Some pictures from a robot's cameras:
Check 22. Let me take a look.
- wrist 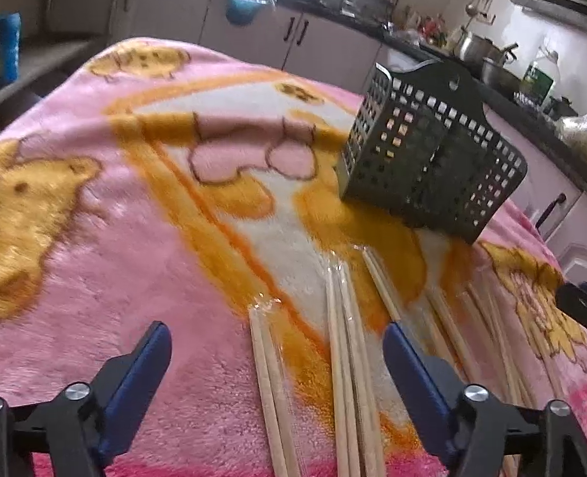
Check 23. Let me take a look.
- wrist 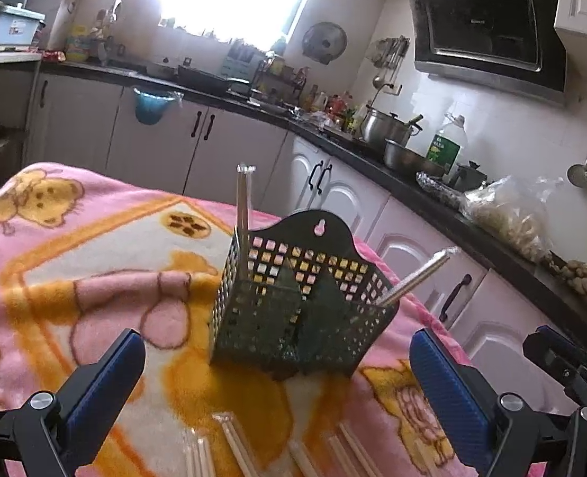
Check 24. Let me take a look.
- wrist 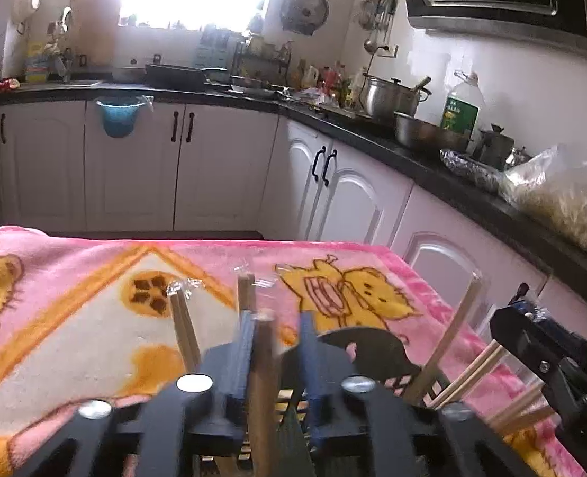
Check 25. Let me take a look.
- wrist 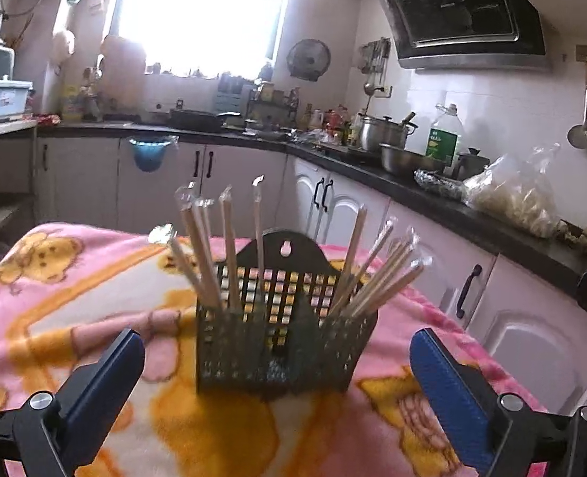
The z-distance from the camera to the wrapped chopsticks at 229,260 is 326 mm.
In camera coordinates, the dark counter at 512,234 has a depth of 537 mm.
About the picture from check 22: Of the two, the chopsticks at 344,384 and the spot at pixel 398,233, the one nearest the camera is the chopsticks at 344,384.
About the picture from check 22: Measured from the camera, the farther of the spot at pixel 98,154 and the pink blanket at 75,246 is the spot at pixel 98,154.
